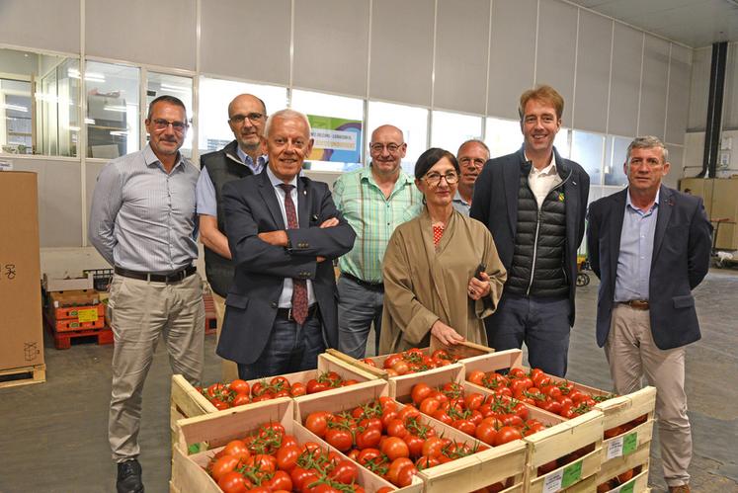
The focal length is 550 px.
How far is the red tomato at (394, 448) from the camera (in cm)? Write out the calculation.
Endpoints: (380, 448), (409, 448)
Physical size: about 7.6 cm
Apparent size = 409 - 380 = 29 px
Distance from the camera = focal length * physical size / apparent size = 550 * 7.6 / 29 = 144.1 cm
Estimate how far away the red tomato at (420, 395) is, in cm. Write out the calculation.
Endpoints: (412, 403), (431, 387)
Physical size: about 7.9 cm
Apparent size = sqrt((431 - 412)^2 + (403 - 387)^2) = 25 px
Distance from the camera = focal length * physical size / apparent size = 550 * 7.9 / 25 = 173.8 cm
